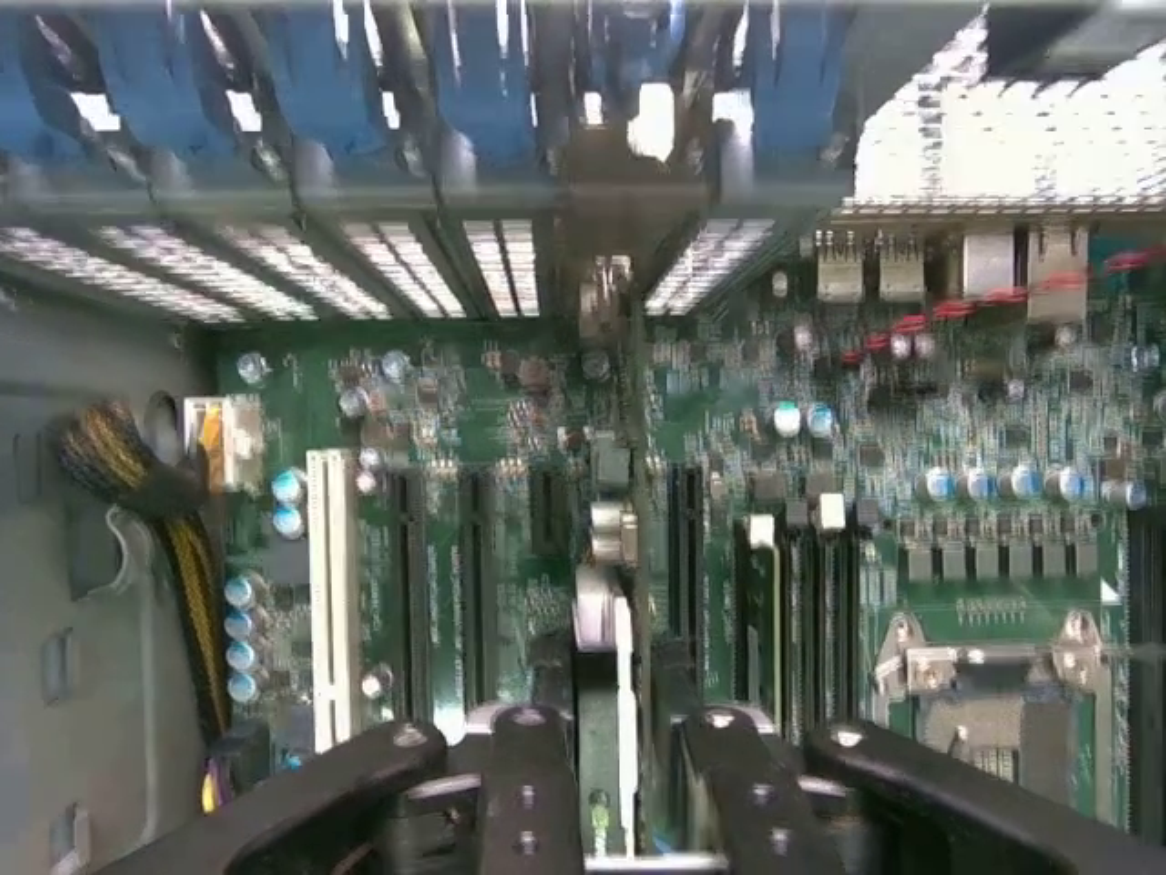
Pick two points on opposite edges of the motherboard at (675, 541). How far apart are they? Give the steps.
Physical size ≈ 27.5 cm
Edges: (228, 563), (1131, 519)
Size in pixels = √((1131 - 228)² + (563 - 519)²) = 904 px
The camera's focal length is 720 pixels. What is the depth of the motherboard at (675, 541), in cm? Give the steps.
Distance = focal length · physical size / size in pixels = 720 · 27.5 / 904 = 21.9 cm
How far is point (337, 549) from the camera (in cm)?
20.1
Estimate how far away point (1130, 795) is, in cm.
22.1
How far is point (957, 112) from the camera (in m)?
0.121
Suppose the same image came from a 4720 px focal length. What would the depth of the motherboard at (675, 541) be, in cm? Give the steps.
Distance = focal length · physical size / size in pixels = 4720 · 27.5 / 904 = 143.6 cm
